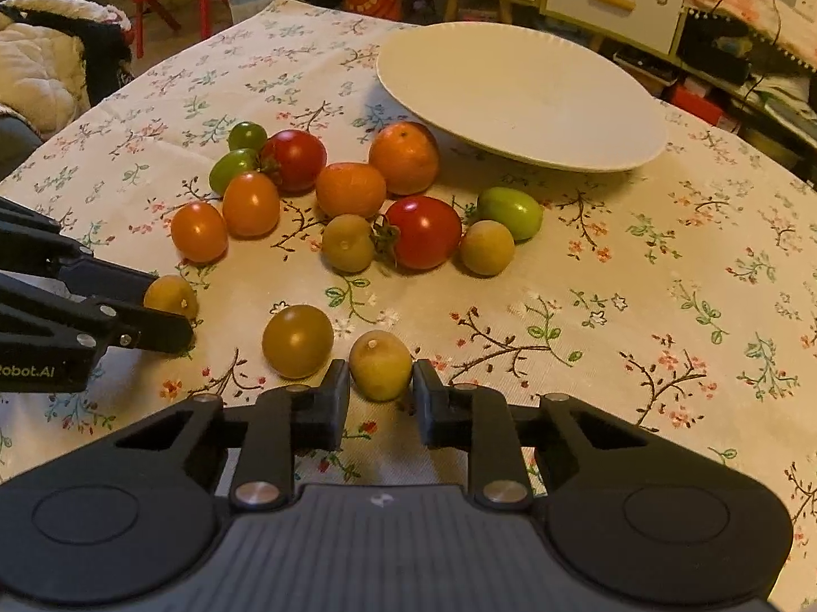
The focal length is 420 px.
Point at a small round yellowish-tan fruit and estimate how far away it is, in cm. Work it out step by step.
Position in the image: (381, 364)
Edges: (370, 330), (393, 400)
Apparent span = √((393 − 370)² + (400 − 330)²) = 74 px
Physical span ≈ 2.6 cm
Depth = focal length × physical span / apparent span = 420 × 2.6 / 74 = 14.8 cm
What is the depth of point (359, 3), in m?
1.25
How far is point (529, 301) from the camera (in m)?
0.19
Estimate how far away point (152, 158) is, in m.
0.28
